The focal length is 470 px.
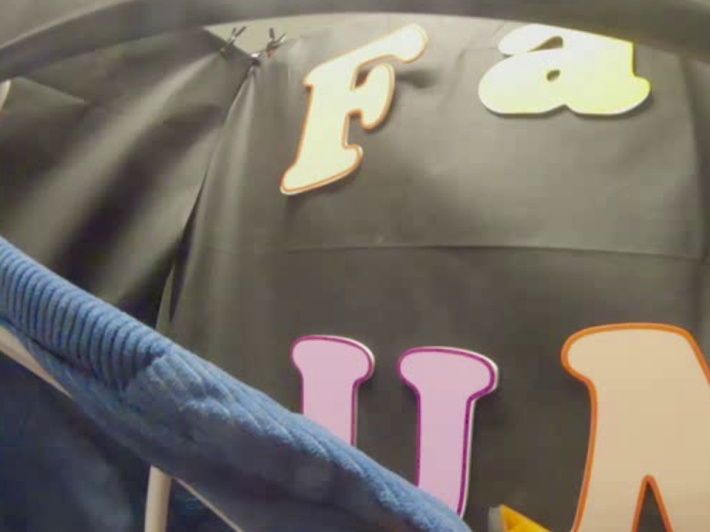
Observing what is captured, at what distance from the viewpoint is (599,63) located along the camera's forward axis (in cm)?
49.6

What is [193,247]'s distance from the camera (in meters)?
0.776

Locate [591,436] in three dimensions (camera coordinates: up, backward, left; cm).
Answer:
(-17.5, -34.3, -21.1)

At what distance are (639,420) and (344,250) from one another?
41.7cm

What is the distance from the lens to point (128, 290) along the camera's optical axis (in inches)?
27.79

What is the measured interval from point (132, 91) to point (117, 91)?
3.7 centimetres

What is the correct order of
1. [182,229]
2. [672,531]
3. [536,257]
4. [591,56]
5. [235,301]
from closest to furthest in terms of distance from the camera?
[672,531] → [536,257] → [591,56] → [235,301] → [182,229]

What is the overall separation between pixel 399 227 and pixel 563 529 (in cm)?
42.9

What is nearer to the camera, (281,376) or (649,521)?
(649,521)

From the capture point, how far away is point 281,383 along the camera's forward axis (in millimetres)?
596

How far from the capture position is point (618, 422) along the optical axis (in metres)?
0.328

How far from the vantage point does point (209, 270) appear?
74.7 centimetres

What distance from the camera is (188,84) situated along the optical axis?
0.813 meters

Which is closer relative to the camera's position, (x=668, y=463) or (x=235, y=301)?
(x=668, y=463)

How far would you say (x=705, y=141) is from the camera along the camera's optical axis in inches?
15.22

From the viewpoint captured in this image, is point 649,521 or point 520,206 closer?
point 649,521

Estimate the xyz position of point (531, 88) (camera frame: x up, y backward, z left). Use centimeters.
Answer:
(27.9, -53.4, -21.9)

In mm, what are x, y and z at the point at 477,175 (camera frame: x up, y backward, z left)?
(127, -521, -142)

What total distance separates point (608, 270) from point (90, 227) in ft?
2.416

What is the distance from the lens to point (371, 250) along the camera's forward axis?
566 mm

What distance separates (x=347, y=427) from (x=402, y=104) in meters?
0.513

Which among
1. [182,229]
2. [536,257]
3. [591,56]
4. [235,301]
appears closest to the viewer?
[536,257]

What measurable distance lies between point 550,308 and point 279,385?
0.377 meters
